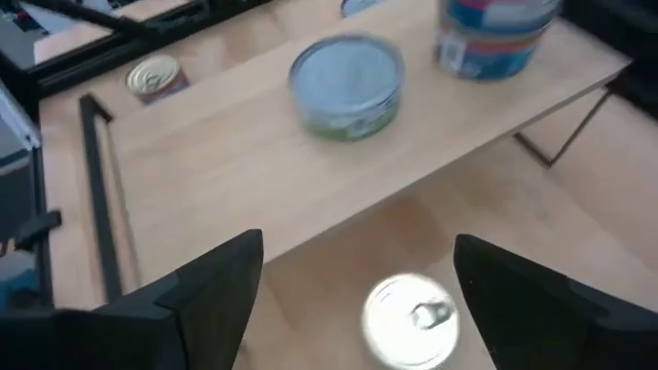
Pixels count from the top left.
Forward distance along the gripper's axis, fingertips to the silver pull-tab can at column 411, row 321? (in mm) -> 135 mm
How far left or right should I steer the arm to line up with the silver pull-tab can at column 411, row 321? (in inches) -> 2.4 in right
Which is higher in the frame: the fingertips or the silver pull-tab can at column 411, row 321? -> the fingertips
